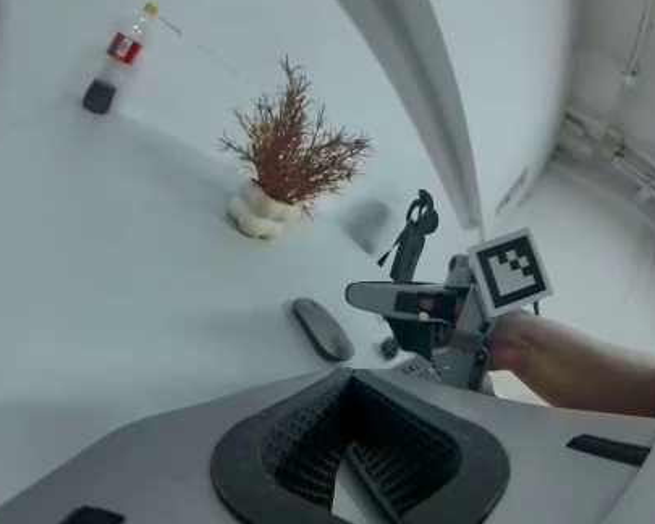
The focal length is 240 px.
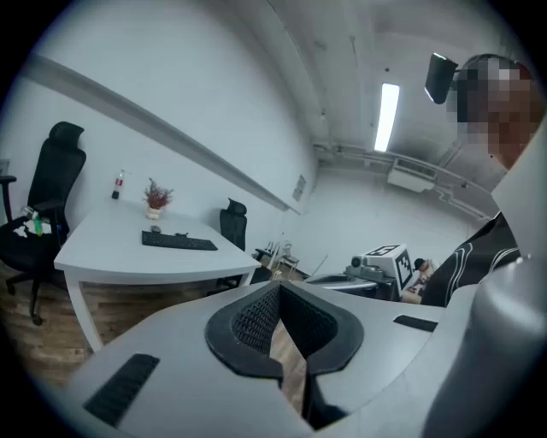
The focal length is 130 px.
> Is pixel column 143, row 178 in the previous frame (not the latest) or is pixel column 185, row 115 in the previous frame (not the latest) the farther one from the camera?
It would be pixel column 185, row 115 in the previous frame (not the latest).
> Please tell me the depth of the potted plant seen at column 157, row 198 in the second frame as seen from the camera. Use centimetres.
I'd say 71 centimetres.
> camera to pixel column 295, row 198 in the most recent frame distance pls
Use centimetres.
Around 283 centimetres.
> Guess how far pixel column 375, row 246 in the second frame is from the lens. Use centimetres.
Depth: 241 centimetres.
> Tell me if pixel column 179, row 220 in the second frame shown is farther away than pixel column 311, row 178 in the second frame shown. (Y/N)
N
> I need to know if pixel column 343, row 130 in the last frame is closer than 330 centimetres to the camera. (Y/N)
Y
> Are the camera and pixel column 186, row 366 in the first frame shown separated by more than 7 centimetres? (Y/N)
Y
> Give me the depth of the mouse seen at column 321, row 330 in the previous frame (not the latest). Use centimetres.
30 centimetres.
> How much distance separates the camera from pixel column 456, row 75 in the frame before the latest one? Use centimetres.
About 66 centimetres from the camera.
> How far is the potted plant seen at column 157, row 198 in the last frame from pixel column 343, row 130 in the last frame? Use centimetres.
It comes to 297 centimetres.
